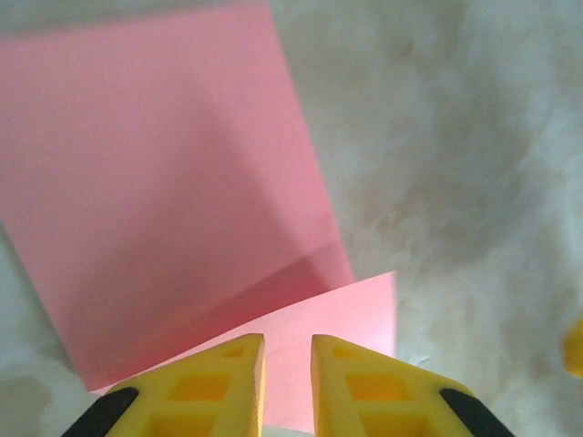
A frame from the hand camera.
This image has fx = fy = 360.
The depth of the spot at pixel [315, 206] is 14.5 centimetres.
From the lens, the spot at pixel [504, 296] is about 21.1 centimetres away.
Of the spot at pixel [138, 38] and the yellow scrap near [576, 348], the more remote from the camera is the yellow scrap near [576, 348].
The estimated distance from the yellow scrap near [576, 348] to the spot at pixel [317, 25] is 16.3 centimetres.
Straight-line distance, the spot at pixel [315, 206] to the spot at pixel [138, 323]: 7.7 centimetres.
The spot at pixel [293, 170] and the spot at pixel [138, 38] sit about 6.9 centimetres from each other.
